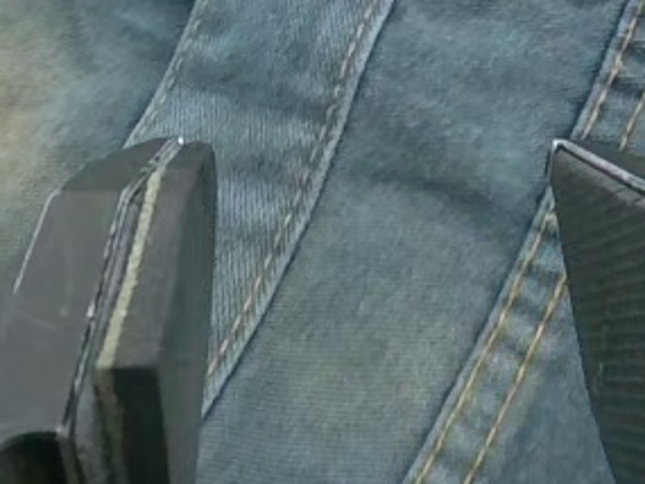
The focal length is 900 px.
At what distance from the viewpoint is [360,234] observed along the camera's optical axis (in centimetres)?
17.1

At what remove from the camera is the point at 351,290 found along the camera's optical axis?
16.7 cm

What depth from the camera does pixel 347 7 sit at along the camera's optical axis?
0.615ft

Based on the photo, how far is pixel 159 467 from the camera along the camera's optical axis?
0.064m

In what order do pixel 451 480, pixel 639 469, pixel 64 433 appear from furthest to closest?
pixel 451 480 → pixel 639 469 → pixel 64 433

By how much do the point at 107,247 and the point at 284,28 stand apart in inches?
4.96

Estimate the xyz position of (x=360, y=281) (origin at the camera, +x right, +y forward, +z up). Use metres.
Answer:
(0.007, 0.167, -0.007)

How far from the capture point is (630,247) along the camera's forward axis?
80mm

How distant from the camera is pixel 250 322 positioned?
0.536 ft

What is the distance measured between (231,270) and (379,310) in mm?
28

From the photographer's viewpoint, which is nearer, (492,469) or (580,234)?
(580,234)

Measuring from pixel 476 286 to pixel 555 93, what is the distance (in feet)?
0.151

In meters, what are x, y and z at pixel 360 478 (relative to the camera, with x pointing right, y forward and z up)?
(0.006, 0.151, -0.039)

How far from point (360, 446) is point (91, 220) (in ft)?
0.305

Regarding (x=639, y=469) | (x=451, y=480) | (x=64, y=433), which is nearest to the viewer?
(x=64, y=433)

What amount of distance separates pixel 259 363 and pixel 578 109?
0.082 meters

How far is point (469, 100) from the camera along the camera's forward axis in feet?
0.602

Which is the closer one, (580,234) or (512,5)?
(580,234)

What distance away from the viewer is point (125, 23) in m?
0.195

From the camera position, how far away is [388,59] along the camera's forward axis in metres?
0.185

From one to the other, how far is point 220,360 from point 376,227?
3.9 centimetres

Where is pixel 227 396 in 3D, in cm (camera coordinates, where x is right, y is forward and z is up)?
(-1.7, 15.8, -2.7)
